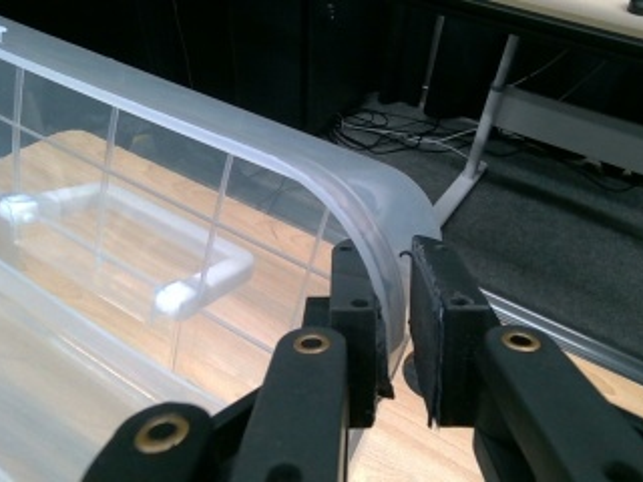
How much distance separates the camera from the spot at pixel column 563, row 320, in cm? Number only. 121.2
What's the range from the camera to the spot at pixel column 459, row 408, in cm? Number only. 7.8
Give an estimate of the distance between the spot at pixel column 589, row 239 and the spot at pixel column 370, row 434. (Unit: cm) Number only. 146.9
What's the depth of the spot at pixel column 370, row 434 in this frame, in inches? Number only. 12.5
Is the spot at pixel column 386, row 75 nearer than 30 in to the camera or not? No.
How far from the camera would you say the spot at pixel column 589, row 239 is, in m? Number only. 1.464
